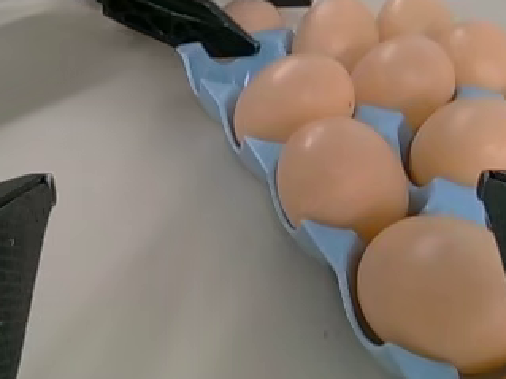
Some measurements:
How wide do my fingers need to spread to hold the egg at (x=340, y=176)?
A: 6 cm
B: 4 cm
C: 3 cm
B: 4 cm
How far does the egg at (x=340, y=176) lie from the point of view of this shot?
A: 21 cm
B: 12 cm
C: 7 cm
A: 21 cm
